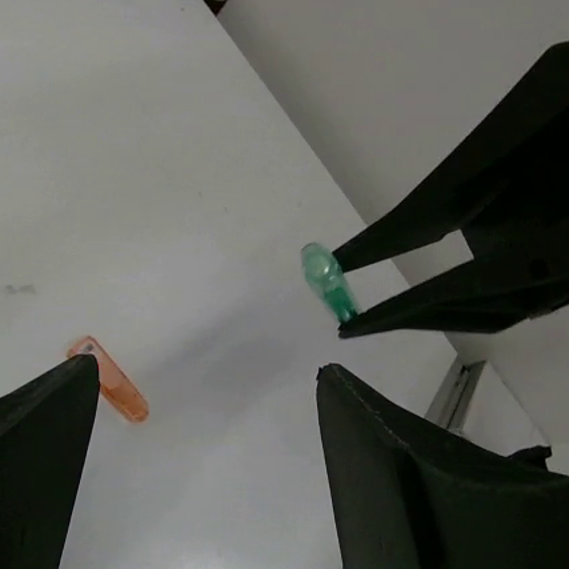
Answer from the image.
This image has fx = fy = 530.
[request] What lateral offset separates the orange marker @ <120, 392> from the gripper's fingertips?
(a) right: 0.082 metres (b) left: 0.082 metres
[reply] b
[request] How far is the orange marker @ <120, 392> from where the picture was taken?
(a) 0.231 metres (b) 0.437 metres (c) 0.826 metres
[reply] b
